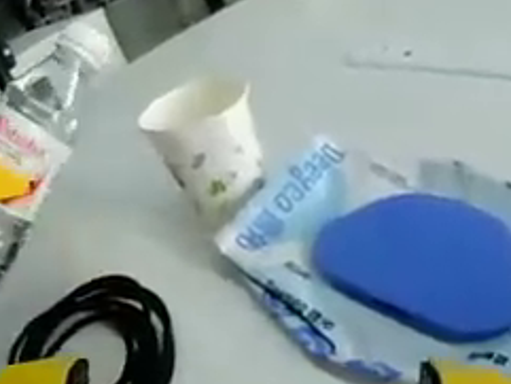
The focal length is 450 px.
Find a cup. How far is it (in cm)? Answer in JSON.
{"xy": [200, 128], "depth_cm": 23.7}
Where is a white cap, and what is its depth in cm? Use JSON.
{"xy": [83, 35], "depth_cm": 23.9}
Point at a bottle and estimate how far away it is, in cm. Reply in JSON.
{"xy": [30, 124], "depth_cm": 21.9}
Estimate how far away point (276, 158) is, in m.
0.336
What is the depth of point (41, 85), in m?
0.226
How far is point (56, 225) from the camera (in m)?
0.364
